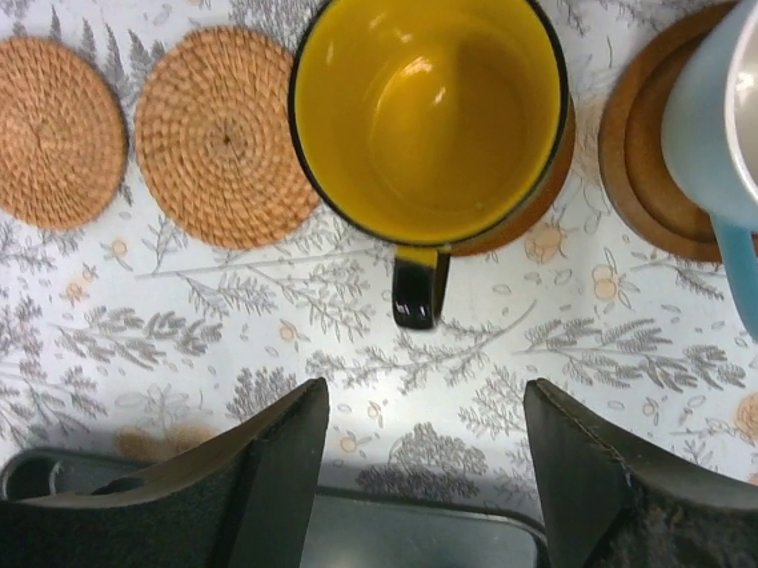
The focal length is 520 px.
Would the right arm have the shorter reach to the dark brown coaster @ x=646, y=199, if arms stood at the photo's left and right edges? Yes.
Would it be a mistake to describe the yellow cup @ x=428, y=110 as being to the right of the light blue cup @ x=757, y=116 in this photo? Yes.
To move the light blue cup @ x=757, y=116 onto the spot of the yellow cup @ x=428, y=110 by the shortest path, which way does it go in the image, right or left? Left.
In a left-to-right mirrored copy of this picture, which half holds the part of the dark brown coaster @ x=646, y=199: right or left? Left.
